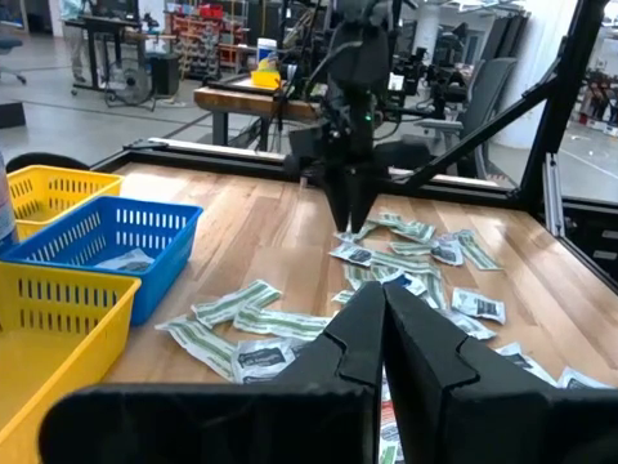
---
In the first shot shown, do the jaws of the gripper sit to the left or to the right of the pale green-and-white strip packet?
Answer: Right
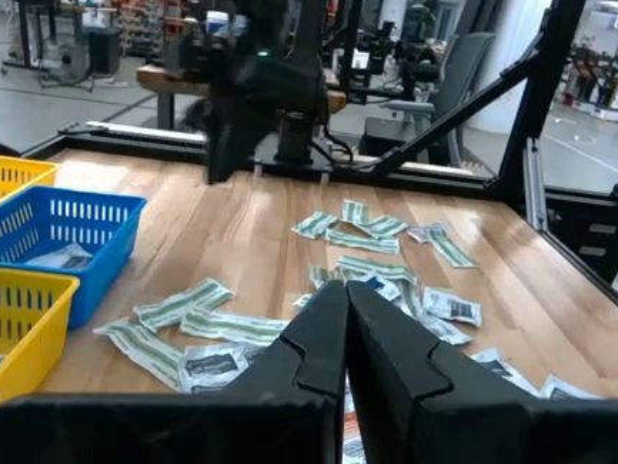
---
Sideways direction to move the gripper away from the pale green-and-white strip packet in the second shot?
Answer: Right
